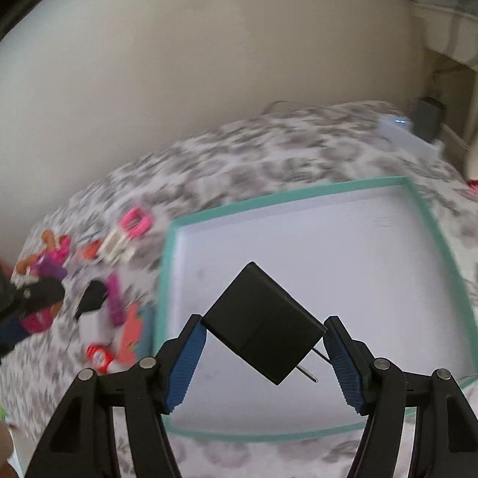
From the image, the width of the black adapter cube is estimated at 4.8 cm.
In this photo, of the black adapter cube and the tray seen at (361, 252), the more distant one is the tray.
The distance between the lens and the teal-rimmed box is 17.6 cm.
